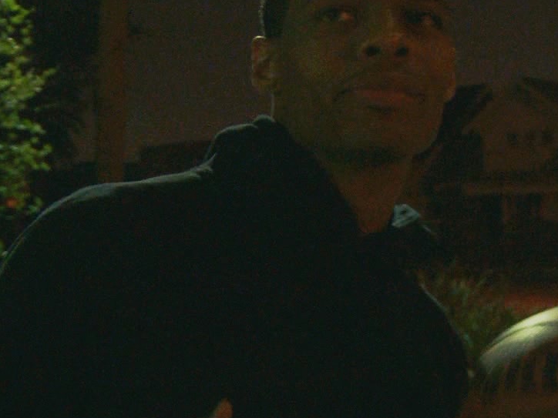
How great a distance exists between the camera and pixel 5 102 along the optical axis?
33.1 feet

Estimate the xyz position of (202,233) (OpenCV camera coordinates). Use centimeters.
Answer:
(-11, 3, 163)

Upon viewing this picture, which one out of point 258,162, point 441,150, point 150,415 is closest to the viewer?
point 150,415

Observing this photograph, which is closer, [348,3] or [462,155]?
[348,3]

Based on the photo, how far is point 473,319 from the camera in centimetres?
866

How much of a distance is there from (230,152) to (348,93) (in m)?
0.20

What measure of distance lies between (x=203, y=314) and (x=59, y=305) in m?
0.18

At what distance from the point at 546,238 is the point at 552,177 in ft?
8.50

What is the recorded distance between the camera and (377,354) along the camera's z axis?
5.50ft

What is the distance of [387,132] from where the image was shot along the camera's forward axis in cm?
179

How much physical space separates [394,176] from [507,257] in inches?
1831

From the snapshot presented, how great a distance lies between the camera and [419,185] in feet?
176

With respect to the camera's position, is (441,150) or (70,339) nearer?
(70,339)

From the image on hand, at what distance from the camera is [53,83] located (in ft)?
76.6

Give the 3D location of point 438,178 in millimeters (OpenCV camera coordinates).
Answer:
(7250, -1369, 53042)

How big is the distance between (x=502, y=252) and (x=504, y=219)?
2.88 metres

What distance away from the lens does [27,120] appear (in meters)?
10.9

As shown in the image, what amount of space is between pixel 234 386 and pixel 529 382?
63cm

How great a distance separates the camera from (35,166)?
1039cm

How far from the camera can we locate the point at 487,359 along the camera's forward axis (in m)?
2.08

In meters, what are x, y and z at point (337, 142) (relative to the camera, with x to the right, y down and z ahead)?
(0.09, -0.10, 1.79)

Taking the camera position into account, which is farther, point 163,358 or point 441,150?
point 441,150

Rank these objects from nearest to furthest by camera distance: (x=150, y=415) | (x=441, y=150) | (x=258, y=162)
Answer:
(x=150, y=415)
(x=258, y=162)
(x=441, y=150)
